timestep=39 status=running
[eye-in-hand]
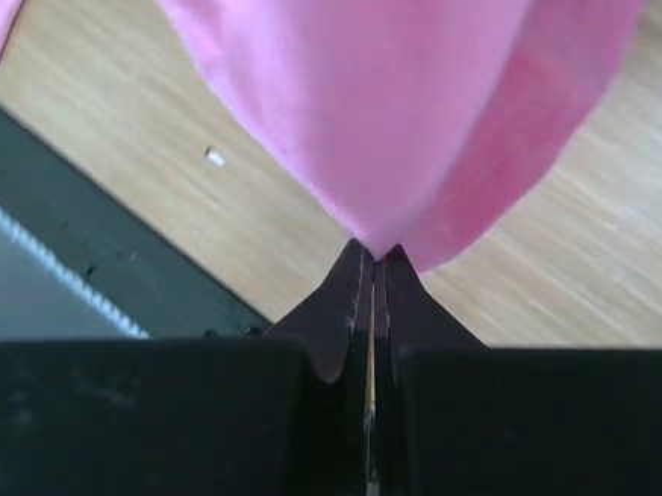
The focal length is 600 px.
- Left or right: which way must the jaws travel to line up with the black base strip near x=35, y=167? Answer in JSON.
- {"value": "left"}
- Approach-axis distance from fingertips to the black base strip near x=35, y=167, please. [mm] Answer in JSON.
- {"value_mm": 224}
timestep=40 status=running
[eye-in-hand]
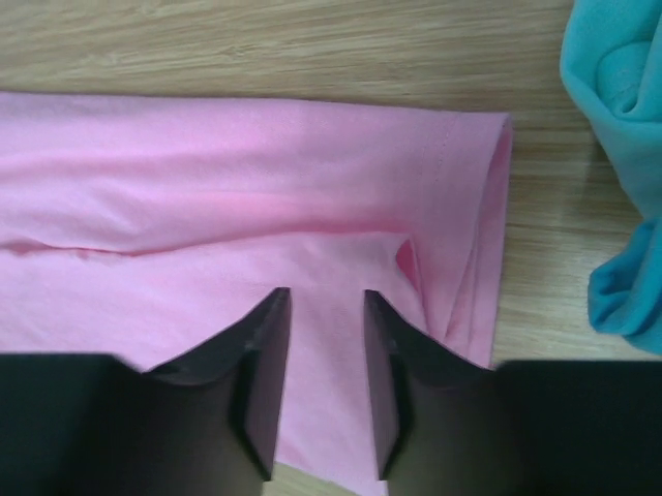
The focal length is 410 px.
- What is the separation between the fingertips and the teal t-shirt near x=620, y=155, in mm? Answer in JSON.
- {"value_mm": 100}
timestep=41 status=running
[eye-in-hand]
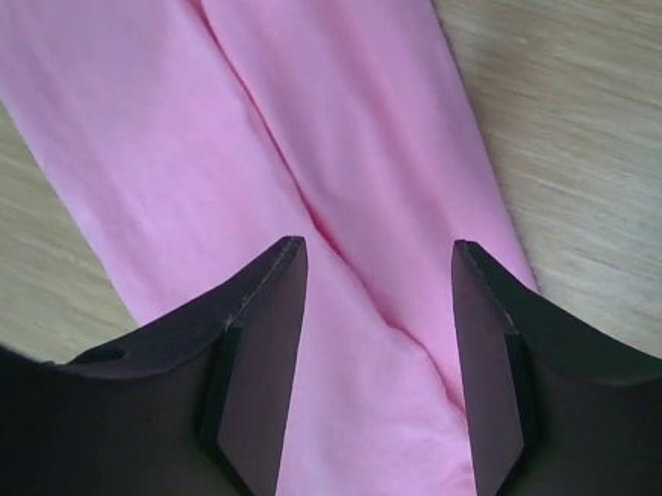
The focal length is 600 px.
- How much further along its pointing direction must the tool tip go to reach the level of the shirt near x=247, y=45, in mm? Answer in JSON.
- {"value_mm": 141}
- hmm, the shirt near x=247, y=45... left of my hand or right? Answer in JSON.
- {"value": "left"}
